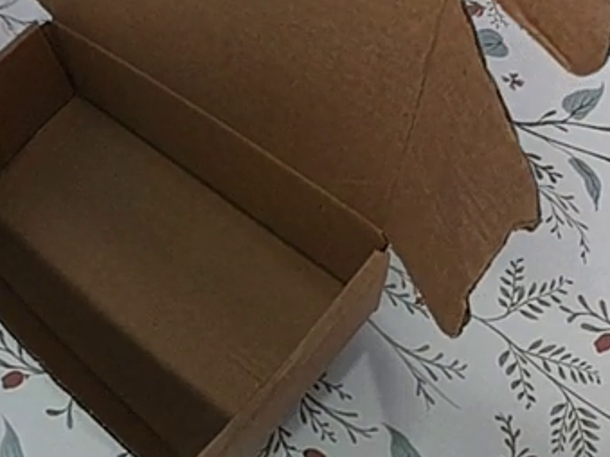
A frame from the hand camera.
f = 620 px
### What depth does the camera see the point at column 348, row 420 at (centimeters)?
22.8 cm.

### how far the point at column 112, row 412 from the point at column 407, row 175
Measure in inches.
5.3 in.

